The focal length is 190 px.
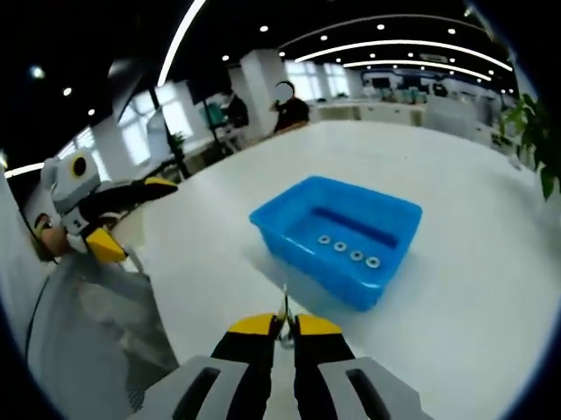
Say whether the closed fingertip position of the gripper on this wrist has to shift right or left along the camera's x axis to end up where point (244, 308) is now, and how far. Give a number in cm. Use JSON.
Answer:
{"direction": "left", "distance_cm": 4.5}

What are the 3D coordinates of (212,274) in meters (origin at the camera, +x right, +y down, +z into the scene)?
(-0.095, 0.069, 0.232)

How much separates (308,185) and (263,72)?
3.777 m

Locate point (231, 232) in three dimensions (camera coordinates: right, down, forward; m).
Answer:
(-0.085, 0.015, 0.300)

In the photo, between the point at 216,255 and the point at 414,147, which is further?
the point at 414,147

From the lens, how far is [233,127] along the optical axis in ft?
6.690

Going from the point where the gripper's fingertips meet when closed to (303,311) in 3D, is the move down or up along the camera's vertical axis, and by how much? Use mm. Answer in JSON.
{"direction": "down", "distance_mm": 24}

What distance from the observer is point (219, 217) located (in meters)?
0.350

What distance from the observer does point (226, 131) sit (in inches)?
79.53

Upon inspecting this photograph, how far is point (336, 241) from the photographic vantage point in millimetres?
224

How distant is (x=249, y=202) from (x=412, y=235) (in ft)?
0.986

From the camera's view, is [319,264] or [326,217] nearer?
[319,264]

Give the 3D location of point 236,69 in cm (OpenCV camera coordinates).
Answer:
(-107.8, -355.0, 307.6)

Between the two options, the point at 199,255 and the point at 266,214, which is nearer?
the point at 266,214

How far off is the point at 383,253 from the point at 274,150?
1.909 ft

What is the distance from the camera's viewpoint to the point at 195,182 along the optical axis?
61.0cm

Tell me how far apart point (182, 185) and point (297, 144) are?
466 mm

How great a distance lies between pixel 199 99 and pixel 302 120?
112.1cm

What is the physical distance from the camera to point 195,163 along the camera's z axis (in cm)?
257.1

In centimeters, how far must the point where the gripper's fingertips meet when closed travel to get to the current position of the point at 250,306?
7.4

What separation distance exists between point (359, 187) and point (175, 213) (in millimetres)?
433

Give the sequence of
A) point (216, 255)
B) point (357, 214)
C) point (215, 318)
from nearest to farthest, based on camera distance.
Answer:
point (215, 318) → point (357, 214) → point (216, 255)

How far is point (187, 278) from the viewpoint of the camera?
234 millimetres

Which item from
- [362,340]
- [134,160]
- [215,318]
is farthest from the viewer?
[134,160]

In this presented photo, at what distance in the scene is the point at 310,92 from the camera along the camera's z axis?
4.127 meters

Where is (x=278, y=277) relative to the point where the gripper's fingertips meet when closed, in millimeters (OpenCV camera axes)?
(-9, 1, 81)

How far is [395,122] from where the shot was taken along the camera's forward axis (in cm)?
183.9
